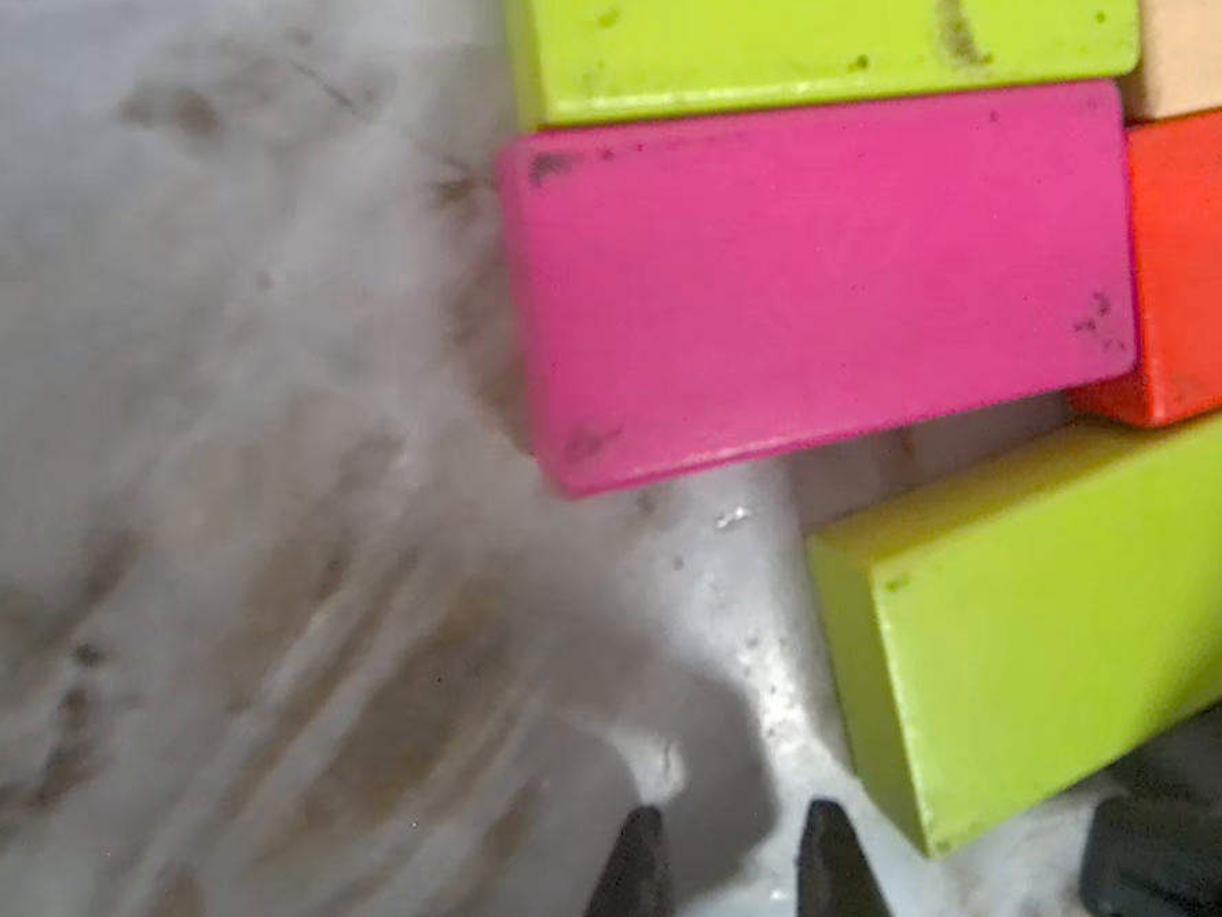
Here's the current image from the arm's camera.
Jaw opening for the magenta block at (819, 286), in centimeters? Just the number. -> 2.8
